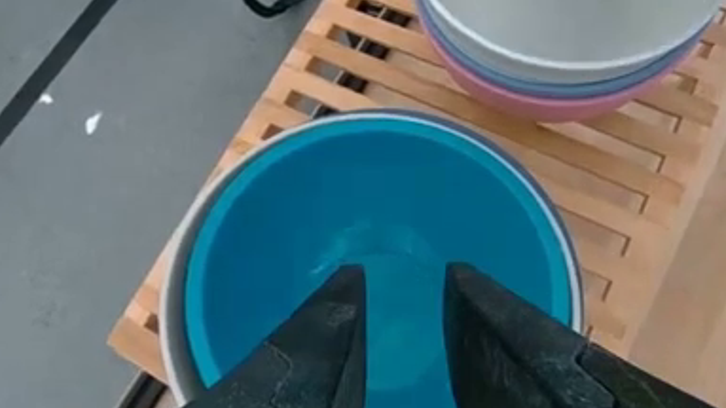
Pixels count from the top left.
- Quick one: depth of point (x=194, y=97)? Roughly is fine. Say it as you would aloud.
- One hundred fifty-seven centimetres.
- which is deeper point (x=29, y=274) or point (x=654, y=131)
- Point (x=29, y=274).
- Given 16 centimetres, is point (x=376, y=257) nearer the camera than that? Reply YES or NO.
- NO.
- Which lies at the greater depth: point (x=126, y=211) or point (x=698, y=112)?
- Point (x=126, y=211).
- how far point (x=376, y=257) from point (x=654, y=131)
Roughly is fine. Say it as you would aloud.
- Eighteen centimetres.
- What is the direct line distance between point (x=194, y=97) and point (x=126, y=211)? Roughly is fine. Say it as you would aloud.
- Thirty-three centimetres.
